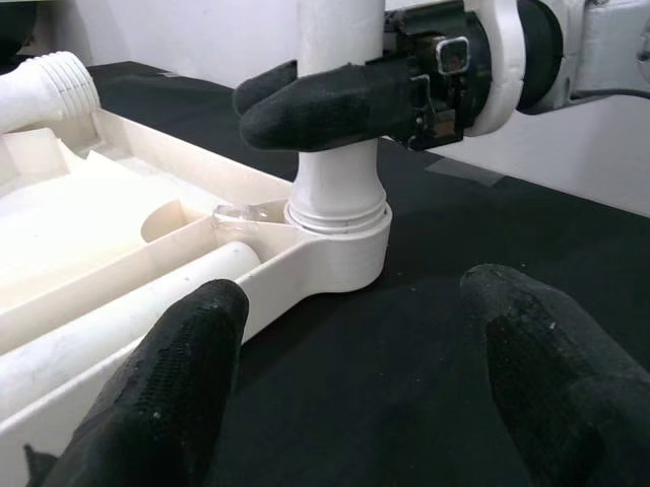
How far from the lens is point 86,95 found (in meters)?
0.354

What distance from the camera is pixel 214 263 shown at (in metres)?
0.217

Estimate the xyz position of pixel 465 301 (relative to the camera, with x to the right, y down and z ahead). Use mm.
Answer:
(33, 14, 99)

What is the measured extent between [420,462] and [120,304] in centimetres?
15.0

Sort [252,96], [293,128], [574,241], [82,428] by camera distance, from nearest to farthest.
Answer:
1. [82,428]
2. [293,128]
3. [252,96]
4. [574,241]

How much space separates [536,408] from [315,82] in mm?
129

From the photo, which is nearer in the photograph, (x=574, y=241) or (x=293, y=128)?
(x=293, y=128)

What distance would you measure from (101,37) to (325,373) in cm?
92.2

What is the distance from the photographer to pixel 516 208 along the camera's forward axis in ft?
1.137

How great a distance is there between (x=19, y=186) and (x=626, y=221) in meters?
0.474

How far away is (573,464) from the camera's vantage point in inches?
2.38

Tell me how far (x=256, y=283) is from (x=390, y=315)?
83 mm

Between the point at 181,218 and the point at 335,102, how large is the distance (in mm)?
160

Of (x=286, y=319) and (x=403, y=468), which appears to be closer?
(x=403, y=468)

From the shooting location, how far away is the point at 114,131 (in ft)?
1.252

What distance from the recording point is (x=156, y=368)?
65 mm

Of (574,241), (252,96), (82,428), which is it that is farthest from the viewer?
(574,241)

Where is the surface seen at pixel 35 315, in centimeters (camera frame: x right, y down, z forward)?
(-13.2, 3.2, 18.8)

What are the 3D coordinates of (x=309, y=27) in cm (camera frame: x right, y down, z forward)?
(-0.8, -9.0, 17.2)

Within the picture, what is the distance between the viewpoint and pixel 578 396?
6.0 cm

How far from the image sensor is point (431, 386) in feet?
0.651

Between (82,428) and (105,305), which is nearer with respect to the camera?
(82,428)

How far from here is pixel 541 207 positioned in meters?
0.348
